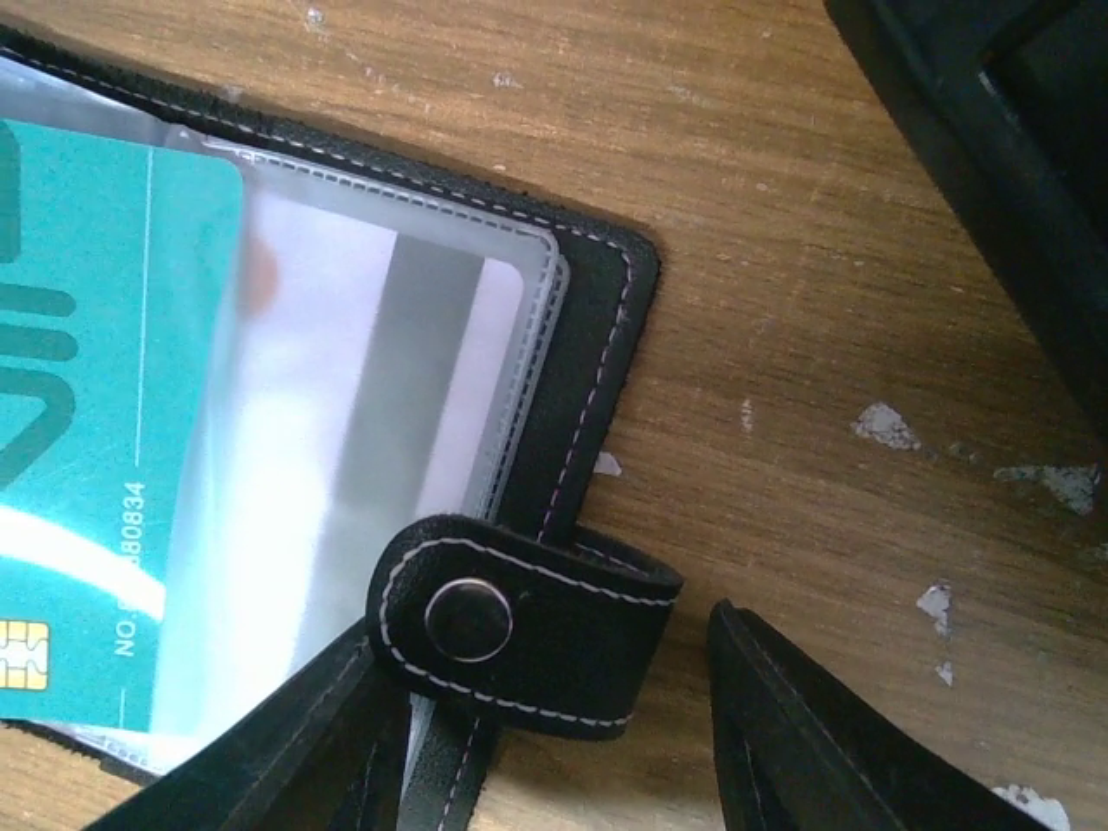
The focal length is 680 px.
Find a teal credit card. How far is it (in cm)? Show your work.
Location: (116, 229)
Endpoints: (121, 142), (121, 726)
Span in pixels = 726 - 142 = 584 px
Physical span ≈ 8.5 cm
Depth = focal length * physical span / span in pixels = 680 * 8.5 / 584 = 9.9 cm
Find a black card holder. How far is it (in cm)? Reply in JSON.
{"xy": [610, 258], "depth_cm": 9.2}
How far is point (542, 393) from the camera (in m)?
0.093
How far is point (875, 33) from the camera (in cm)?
6.2
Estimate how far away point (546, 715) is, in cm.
7.9
